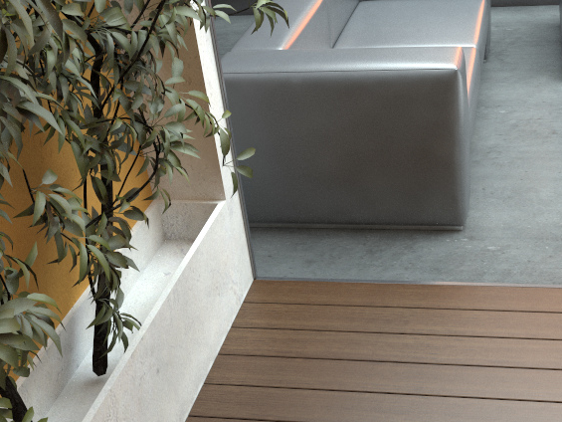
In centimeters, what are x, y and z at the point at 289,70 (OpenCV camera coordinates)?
(3, -50, 312)

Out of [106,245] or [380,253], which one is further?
[380,253]

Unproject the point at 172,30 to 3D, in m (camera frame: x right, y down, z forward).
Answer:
(-0.25, -0.41, 2.03)

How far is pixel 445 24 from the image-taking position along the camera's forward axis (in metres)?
4.15

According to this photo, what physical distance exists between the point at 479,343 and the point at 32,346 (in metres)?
1.53

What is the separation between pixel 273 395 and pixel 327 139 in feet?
3.23

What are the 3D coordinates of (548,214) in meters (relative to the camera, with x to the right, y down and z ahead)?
(1.02, 0.02, 3.29)

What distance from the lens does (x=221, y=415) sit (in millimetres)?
2586

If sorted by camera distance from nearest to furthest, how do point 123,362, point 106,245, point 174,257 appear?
1. point 106,245
2. point 123,362
3. point 174,257

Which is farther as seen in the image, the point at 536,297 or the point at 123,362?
the point at 536,297

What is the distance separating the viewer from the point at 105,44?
79.2 inches

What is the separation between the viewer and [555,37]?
4.91 metres

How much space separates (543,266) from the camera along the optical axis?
301 centimetres

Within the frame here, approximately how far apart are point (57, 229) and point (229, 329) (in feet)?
4.09

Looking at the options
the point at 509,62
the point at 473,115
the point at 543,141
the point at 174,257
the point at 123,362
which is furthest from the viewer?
the point at 509,62

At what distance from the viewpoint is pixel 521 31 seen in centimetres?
506

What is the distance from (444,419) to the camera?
7.99ft

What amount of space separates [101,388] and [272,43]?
61.0 inches

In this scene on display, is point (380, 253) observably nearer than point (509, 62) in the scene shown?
Yes

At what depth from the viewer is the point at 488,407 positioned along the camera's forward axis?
8.04 feet

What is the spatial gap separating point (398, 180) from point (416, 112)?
28 cm

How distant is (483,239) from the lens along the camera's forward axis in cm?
320

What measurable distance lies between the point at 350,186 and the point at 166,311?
1.05m
